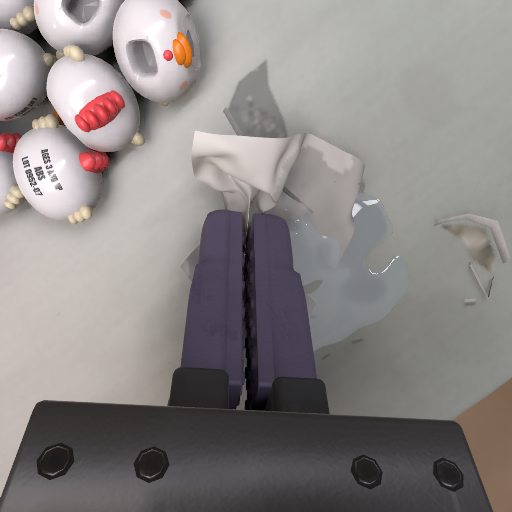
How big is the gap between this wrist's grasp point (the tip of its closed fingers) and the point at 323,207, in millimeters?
25

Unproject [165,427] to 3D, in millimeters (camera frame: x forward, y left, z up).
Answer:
(65, 14, -26)

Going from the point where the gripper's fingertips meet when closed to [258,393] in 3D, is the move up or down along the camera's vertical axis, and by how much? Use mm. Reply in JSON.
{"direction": "down", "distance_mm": 34}

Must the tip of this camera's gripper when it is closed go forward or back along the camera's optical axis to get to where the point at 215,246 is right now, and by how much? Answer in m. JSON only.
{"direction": "back", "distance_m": 0.019}

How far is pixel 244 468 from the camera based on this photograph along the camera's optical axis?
0.206ft

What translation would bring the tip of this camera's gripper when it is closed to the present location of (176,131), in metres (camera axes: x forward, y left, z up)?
(0.005, 0.021, 0.032)

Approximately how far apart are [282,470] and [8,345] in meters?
0.12

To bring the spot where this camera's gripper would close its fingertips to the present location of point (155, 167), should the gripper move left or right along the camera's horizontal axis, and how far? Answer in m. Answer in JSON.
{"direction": "left", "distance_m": 0.028}

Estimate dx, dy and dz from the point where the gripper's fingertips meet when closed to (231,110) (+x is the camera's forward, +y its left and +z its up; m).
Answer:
(0.003, 0.004, 0.038)

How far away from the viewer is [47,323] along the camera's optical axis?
0.480 feet

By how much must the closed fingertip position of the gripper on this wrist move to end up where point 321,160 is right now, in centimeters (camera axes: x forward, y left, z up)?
(0.1, -2.3, 2.2)

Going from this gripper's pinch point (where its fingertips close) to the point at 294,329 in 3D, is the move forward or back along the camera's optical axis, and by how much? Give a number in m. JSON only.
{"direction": "back", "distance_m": 0.035}

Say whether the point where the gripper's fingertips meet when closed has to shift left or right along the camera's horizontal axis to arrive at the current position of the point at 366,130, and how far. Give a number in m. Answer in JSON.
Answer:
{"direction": "right", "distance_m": 0.037}

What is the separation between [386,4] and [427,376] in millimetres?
112

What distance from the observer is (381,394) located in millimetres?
139

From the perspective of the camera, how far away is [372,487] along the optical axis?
0.06m

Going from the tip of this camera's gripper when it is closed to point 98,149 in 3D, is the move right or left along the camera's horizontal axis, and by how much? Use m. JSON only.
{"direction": "left", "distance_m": 0.042}

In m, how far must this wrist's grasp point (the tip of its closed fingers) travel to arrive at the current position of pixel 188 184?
0.03

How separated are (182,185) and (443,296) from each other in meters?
0.09

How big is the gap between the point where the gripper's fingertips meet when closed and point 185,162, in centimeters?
3.0
